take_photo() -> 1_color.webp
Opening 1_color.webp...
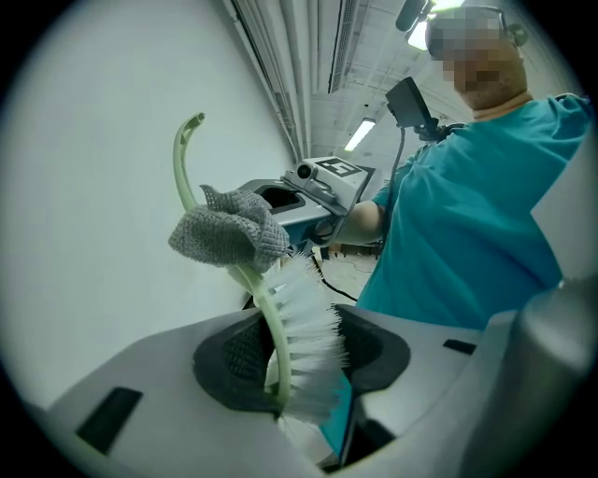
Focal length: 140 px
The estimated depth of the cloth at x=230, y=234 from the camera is 0.062 m.
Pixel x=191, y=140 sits 0.540 m from the camera.
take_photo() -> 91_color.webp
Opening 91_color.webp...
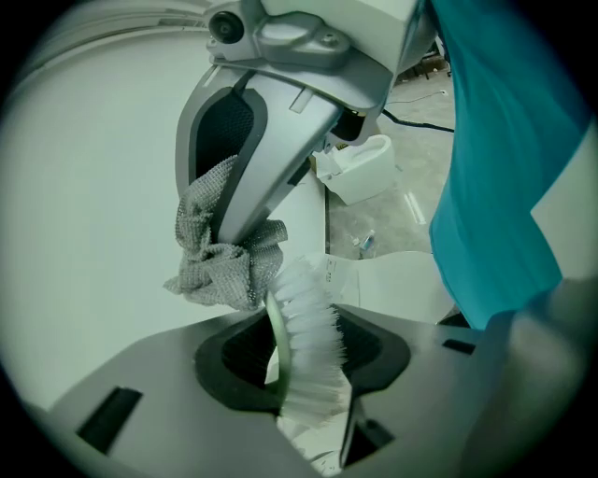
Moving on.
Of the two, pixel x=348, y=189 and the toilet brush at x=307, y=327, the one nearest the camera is the toilet brush at x=307, y=327.
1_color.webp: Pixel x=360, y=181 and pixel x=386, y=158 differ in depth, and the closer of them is pixel x=360, y=181.
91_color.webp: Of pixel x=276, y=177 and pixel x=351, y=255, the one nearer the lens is pixel x=276, y=177.
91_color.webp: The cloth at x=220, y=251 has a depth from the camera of 0.080 m.
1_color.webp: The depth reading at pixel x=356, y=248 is 4.014 m.
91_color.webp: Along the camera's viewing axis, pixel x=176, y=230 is 0.074 m out.
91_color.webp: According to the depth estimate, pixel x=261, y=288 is 0.078 m from the camera.
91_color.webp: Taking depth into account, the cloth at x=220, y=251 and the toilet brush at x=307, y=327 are 0.066 m apart.
